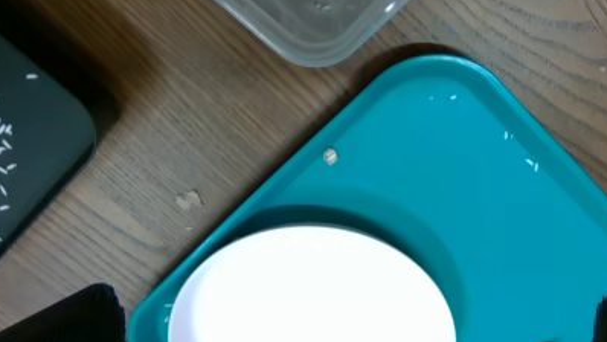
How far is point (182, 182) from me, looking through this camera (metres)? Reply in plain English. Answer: I'd estimate 0.318 meters.
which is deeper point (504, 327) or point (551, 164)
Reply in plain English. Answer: Point (504, 327) lies farther out.
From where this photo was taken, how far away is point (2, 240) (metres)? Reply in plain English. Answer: It's 0.341 meters away.
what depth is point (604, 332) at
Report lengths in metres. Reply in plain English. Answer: Depth: 0.089 meters.
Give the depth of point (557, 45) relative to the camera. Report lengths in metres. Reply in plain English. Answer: Maybe 0.266 meters.
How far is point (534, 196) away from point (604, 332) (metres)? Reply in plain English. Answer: approx 0.230 meters
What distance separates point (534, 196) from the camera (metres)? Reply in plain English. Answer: Close to 0.301 meters.
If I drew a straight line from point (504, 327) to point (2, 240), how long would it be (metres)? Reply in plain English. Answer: Straight line: 0.338 meters.
